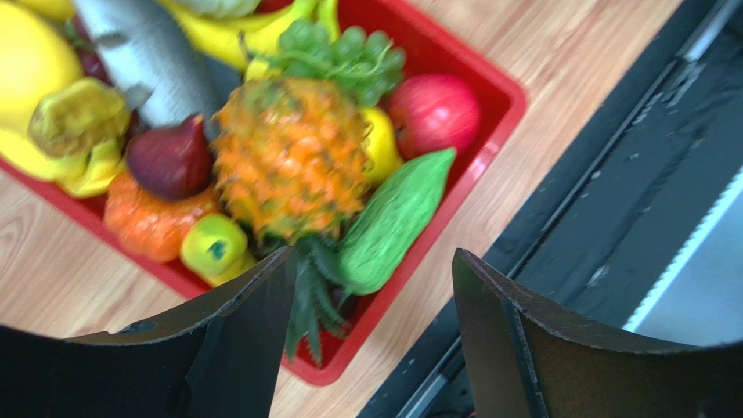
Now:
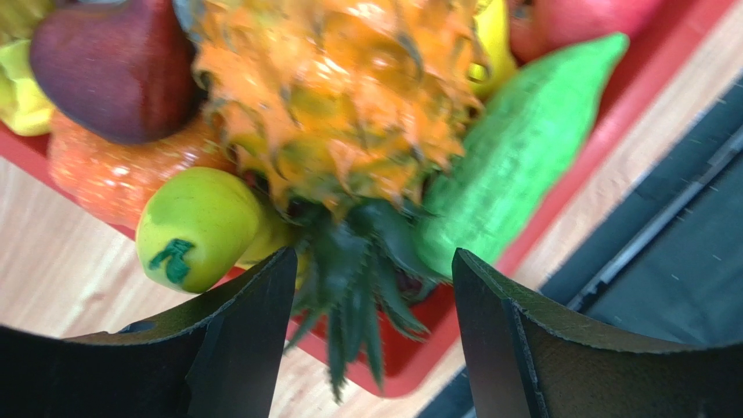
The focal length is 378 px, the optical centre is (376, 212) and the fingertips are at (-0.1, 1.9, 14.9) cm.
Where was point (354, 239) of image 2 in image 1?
[301, 258]
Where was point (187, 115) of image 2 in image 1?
[202, 188]
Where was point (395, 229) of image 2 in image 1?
[321, 253]
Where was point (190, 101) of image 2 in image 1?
[206, 181]
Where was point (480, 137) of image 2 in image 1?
[375, 202]
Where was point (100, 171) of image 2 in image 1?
[139, 218]
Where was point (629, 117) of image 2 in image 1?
[462, 194]
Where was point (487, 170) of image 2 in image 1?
[378, 221]
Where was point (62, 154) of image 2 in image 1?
[117, 206]
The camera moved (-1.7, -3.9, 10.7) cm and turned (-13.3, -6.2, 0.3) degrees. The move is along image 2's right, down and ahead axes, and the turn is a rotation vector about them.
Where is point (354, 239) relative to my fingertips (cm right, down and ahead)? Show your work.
In image 1: (301, 258)
Lens distortion: small
Corrected for the turn = (301, 258) rotated by (13.3, 6.2, -0.3) degrees = (343, 170)
Disparity in y = 170 − 239 = -69 px
Pixels from centre = 170 − 212 = -42 px
Depth = (focal length × move down − pixels from centre × move ahead) / disparity = (378 × (-3.9) − (-42) × 10.7) / (-69) = (-1474.2 − (-449.4)) / (-69) = -1024.8 / (-69) = 14.9 cm
Right of the camera = (x − centre x) × depth / focal length = (354 − 376) × 14.9 / 378 = -0.9 cm
Down from the camera = (y − centre y) × depth / focal length = (239 − 212) × 14.9 / 378 = 1.1 cm
From the fingertips = (right, down, depth) − fingertips = (-0.9, 1.1, 14.9) − (-0.1, 1.9, 14.9) = (-0.8, -0.8, 0.0) cm
Between the fingers? maybe
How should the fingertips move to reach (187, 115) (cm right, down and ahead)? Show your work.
In image 1: (202, 188)
Lens distortion: small
Corrected for the turn = (202, 188) rotated by (13.3, 6.2, -0.3) degrees = (243, 101)
Disparity in x = 243 − 187 = 56 px
Pixels from centre = 243 − 376 = -133 px
Depth = (focal length × move right − pixels from centre × move ahead) / disparity = (378 × (-1.7) − (-133) × 10.7) / 56 = (-642.6 − (-1423.1)) / 56 = 780.5 / 56 = 13.9 cm
Right of the camera = (x − centre x) × depth / focal length = (187 − 376) × 13.9 / 378 = -7.0 cm
Down from the camera = (y − centre y) × depth / focal length = (115 − 212) × 13.9 / 378 = -3.6 cm
From the fingertips = (right, down, depth) − fingertips = (-7.0, -3.6, 13.9) − (-0.1, 1.9, 14.9) = (-6.9, -5.5, -1.0) cm
Between the fingers? no
